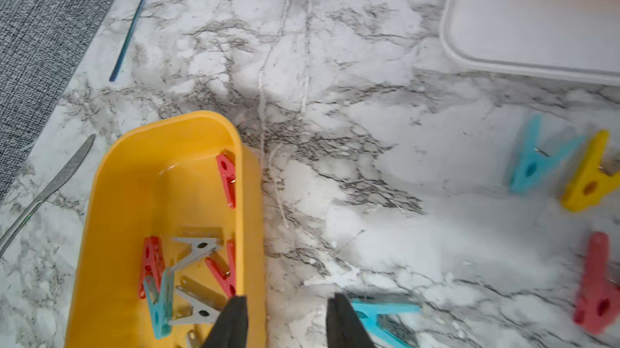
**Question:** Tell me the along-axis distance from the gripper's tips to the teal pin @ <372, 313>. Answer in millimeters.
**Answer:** 71mm.

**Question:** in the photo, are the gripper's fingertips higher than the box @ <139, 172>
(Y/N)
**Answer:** N.

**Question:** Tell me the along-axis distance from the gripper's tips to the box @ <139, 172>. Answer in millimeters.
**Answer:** 196mm.

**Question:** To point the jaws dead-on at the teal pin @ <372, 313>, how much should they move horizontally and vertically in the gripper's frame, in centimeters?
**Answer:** Right: 6.2cm / down: 9.8cm.

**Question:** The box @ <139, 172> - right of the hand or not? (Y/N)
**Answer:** N.

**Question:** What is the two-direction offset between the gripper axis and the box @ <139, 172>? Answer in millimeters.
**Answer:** Left: 160mm / down: 61mm.

